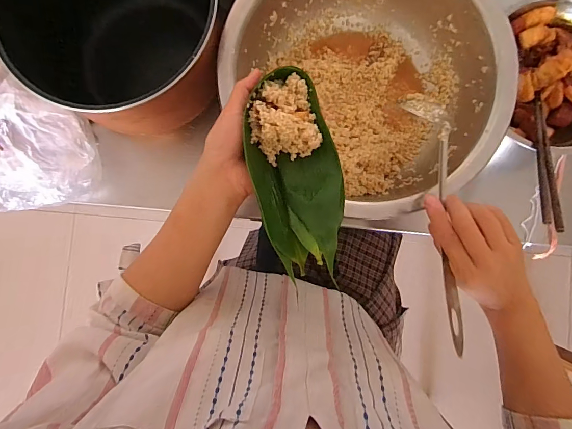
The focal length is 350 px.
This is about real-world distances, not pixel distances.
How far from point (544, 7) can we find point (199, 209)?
0.489 metres

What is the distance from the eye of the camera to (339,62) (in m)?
0.464

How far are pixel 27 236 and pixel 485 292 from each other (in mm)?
2149

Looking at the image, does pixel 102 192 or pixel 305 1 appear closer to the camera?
pixel 305 1

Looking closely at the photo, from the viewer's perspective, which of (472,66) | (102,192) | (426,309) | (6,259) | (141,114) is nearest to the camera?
(141,114)

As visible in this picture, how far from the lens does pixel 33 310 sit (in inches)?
72.62

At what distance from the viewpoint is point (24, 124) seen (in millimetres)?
362

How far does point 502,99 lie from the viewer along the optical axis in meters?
0.388

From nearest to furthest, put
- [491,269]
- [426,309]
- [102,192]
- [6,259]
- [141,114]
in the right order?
[491,269] → [141,114] → [102,192] → [426,309] → [6,259]

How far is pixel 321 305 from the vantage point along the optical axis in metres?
0.357

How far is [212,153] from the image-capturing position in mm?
300

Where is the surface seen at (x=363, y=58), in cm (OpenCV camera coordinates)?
(10.6, -21.5, 48.2)

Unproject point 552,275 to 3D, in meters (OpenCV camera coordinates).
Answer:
(0.818, 0.189, 1.074)

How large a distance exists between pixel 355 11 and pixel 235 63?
0.195 meters

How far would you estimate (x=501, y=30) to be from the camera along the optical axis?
38.8 centimetres

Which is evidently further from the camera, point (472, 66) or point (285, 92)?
point (472, 66)

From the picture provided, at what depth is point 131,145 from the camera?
53.2 centimetres

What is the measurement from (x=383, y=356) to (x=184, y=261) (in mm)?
195

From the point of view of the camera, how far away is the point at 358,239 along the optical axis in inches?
21.79

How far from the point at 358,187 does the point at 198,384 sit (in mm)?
271

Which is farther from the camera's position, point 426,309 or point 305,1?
point 426,309

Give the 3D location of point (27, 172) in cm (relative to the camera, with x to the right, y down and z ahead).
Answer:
(-32.9, -5.3, 44.5)

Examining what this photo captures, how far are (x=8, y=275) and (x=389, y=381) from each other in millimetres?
2107
